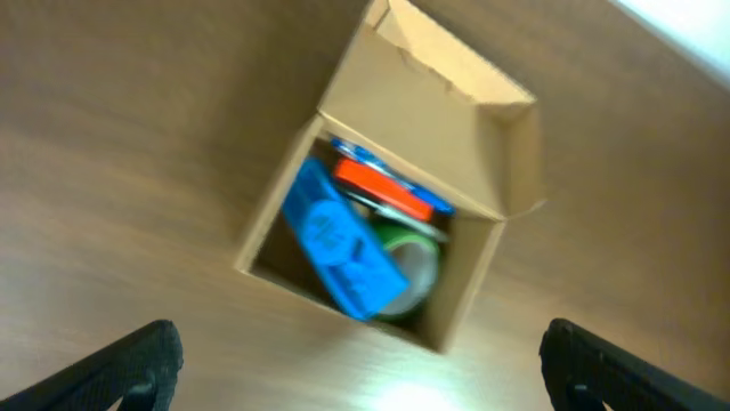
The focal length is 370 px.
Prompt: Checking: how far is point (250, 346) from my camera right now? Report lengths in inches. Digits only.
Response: 14.6

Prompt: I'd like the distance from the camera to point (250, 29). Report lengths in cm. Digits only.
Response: 36.1

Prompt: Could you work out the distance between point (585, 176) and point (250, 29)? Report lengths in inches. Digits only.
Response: 17.8

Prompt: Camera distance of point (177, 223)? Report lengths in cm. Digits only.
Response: 34.6

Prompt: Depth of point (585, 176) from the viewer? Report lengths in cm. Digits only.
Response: 49.8

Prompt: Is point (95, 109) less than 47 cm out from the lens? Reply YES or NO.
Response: YES

